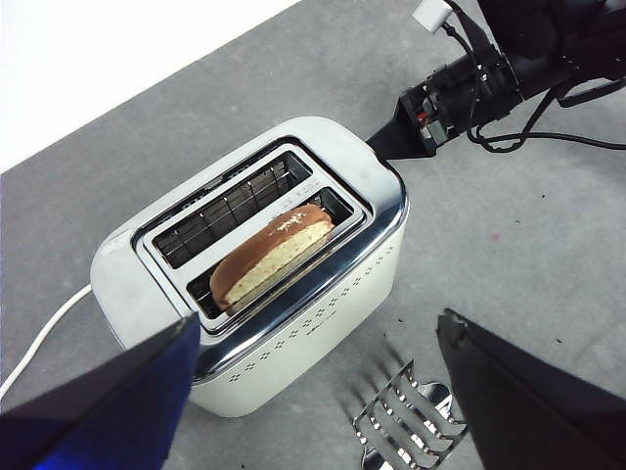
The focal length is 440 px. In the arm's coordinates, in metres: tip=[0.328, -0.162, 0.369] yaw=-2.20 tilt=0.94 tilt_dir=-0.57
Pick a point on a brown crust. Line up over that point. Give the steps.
Brown crust: at (288, 224)
Going straight down, the gripper lands at: (355, 464)
Offset right in the picture ≈ -0.032 m
Offset up in the picture ≈ 0.120 m
Picture right, in the arm's axes = (cos(yaw), sin(yaw)) = (cos(-2.20), sin(-2.20)) = (-0.589, -0.808)
Picture up, in the arm's axes = (-sin(yaw), cos(yaw)) = (0.808, -0.589)
Move = offset right · picture right + offset up · picture up = -0.032 · (-0.589, -0.808) + 0.120 · (0.808, -0.589) = (0.116, -0.045) m
New position = tip + move = (0.328, -0.162) + (0.116, -0.045) = (0.444, -0.207) m
Distance to move = √(0.116² + (-0.045)²) = 0.124 m
Lined up already (within 0.02 m)? 0.124 ≥ 0.02, so no
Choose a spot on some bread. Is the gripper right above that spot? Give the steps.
Bread: at (259, 259)
Going straight down, the gripper lands at: (355, 464)
Offset right in the picture ≈ -0.052 m
Offset up in the picture ≈ 0.098 m
Picture right, in the arm's axes = (cos(yaw), sin(yaw)) = (cos(-2.20), sin(-2.20)) = (-0.589, -0.808)
Picture up, in the arm's axes = (-sin(yaw), cos(yaw)) = (0.808, -0.589)
Move = offset right · picture right + offset up · picture up = -0.052 · (-0.589, -0.808) + 0.098 · (0.808, -0.589) = (0.110, -0.016) m
New position = tip + move = (0.328, -0.162) + (0.110, -0.016) = (0.438, -0.178) m
Distance to move = √(0.110² + (-0.016)²) = 0.111 m
Lined up (within 0.02 m)? 0.111 ≥ 0.02, so no
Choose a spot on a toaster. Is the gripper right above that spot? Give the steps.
Toaster: at (153, 266)
Going straight down, the gripper lands at: (355, 464)
Offset right in the picture ≈ -0.144 m
Offset up in the picture ≈ 0.119 m
Picture right, in the arm's axes = (cos(yaw), sin(yaw)) = (cos(-2.20), sin(-2.20)) = (-0.589, -0.808)
Picture up, in the arm's axes = (-sin(yaw), cos(yaw)) = (0.808, -0.589)
Move = offset right · picture right + offset up · picture up = -0.144 · (-0.589, -0.808) + 0.119 · (0.808, -0.589) = (0.181, 0.046) m
New position = tip + move = (0.328, -0.162) + (0.181, 0.046) = (0.509, -0.116) m
Distance to move = √(0.181² + 0.046²) = 0.187 m
Lined up (within 0.02 m)? 0.187 ≥ 0.02, so no
